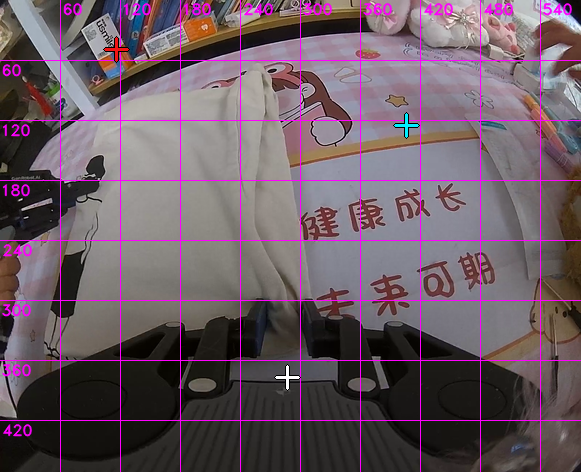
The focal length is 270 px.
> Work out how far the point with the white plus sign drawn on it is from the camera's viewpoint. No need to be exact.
Looks like 15 centimetres.
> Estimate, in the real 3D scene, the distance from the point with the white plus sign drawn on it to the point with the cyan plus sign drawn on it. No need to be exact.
I get 24 centimetres.
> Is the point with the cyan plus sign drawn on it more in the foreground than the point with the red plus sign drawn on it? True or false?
true
